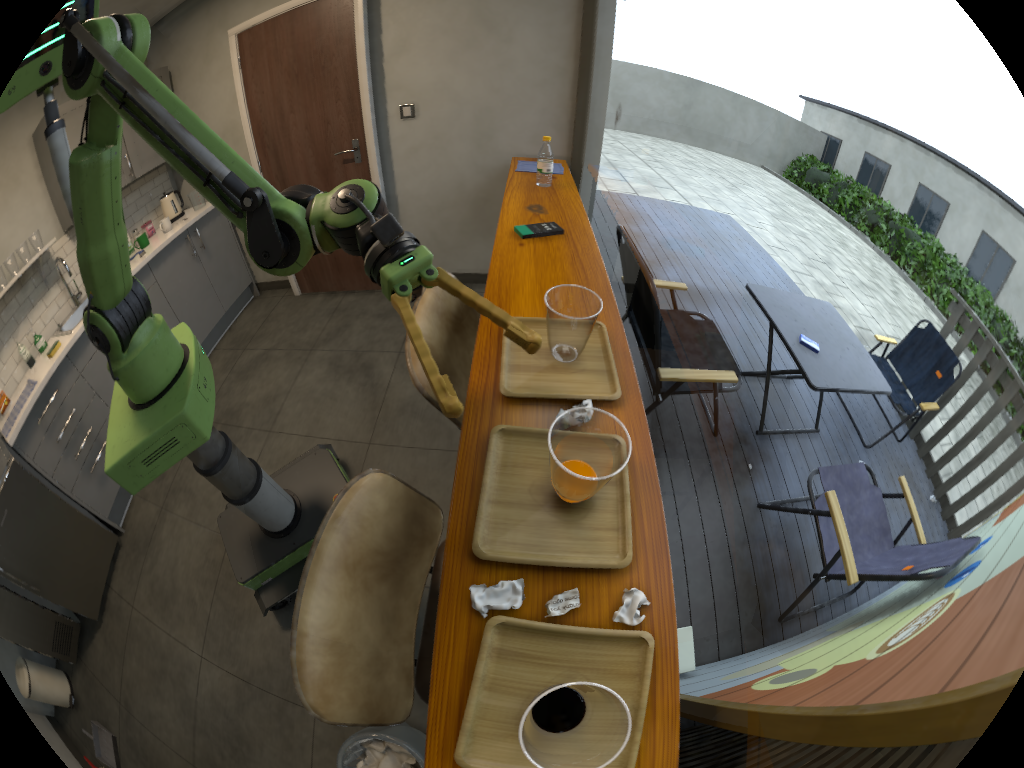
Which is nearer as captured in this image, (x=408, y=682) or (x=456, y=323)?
(x=408, y=682)

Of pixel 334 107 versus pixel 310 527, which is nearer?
pixel 310 527

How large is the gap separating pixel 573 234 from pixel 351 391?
1351 mm

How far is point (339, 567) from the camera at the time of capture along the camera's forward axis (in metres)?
0.434

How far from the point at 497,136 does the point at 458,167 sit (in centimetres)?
29.4

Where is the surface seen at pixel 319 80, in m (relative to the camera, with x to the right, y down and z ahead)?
(-1.038, -1.637, 1.202)

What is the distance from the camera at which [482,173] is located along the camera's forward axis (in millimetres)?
1790

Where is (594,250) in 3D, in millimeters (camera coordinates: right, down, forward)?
(228, -370, 915)

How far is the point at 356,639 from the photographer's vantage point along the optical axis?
40.0 centimetres

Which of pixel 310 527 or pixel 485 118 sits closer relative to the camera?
pixel 310 527

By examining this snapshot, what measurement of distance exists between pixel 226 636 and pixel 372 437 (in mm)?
1179

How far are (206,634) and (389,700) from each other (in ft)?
4.299

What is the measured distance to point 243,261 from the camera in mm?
2078

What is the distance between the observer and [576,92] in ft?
4.573

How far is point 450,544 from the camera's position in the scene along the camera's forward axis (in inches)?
16.12

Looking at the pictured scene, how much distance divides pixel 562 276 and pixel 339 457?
126.5 centimetres

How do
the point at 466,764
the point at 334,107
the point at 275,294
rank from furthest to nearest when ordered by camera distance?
the point at 275,294, the point at 334,107, the point at 466,764

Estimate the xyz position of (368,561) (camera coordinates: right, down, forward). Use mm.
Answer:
(-227, 281, 481)

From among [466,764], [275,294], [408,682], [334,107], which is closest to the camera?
[466,764]

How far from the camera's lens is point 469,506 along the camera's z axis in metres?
0.445

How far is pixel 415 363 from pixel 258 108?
2.129 metres

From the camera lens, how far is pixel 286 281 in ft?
7.679

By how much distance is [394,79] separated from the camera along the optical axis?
1.332m
